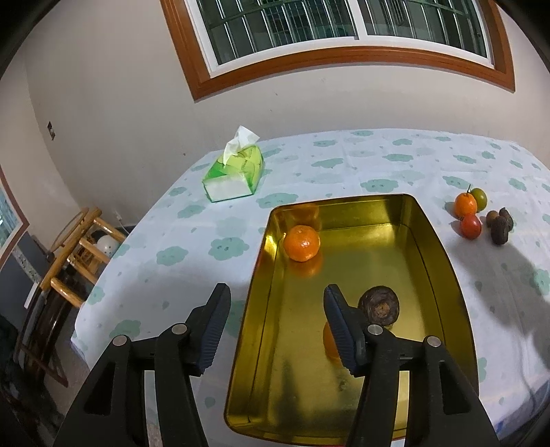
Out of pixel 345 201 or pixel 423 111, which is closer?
pixel 345 201

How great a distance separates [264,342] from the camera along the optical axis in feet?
0.588

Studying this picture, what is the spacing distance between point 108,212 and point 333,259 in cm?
212.0

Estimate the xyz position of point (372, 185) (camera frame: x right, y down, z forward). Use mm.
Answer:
(162, -79, 323)

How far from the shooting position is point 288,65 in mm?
603

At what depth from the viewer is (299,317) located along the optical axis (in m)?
0.194

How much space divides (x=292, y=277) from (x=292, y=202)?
0.149 m

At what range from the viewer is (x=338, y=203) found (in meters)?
0.238

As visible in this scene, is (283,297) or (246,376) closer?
(246,376)

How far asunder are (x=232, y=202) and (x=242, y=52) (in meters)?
0.890

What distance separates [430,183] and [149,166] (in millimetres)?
1348

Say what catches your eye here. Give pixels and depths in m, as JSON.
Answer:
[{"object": "cloud-print tablecloth", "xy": [192, 254], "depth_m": 0.307}, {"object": "gold tin", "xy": [443, 261], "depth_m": 0.144}]

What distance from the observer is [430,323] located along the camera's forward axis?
0.146 m

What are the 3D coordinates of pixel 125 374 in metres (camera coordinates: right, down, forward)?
(-0.051, 0.048, 0.046)

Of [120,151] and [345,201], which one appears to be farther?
[120,151]

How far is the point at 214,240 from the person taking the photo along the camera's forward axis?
0.319m

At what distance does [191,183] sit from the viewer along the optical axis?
527 millimetres

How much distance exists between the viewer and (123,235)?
665mm
